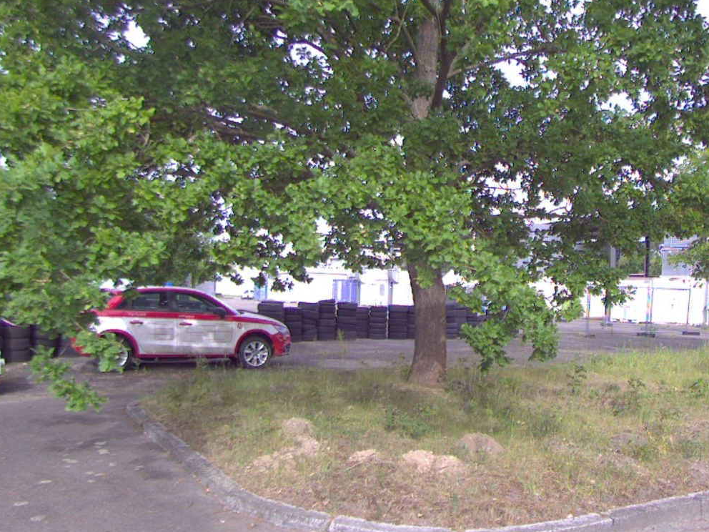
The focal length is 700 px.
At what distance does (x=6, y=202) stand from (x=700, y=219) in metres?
5.43

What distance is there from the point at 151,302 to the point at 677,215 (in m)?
8.79

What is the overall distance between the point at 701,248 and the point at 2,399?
13.8 meters

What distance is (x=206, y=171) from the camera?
16.1 feet

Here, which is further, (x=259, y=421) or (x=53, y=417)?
(x=53, y=417)

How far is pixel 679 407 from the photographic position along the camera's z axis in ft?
26.0

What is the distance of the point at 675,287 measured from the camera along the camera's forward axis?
41967 millimetres

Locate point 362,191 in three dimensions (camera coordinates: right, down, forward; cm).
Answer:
(5, -46, 463)

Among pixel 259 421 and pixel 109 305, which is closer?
pixel 259 421

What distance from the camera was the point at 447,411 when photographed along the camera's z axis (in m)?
7.00

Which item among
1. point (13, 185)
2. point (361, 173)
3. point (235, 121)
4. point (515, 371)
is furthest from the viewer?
point (515, 371)

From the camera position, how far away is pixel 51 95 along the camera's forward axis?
4.76m

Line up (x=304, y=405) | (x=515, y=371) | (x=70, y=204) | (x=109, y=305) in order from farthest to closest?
(x=109, y=305) > (x=515, y=371) > (x=304, y=405) > (x=70, y=204)

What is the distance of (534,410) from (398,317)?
15324 millimetres

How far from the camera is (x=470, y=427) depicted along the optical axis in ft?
21.3

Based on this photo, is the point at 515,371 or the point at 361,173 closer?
the point at 361,173

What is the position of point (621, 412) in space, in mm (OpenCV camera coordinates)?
(2906, 1533, 7401)

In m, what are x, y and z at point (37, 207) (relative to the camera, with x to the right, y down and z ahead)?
(-1.82, -0.31, 4.22)

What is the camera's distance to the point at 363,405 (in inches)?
292

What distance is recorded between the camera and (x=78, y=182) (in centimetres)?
451

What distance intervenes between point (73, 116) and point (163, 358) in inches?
381

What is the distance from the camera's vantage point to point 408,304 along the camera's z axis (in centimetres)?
835

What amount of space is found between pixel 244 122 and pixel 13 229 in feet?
7.21
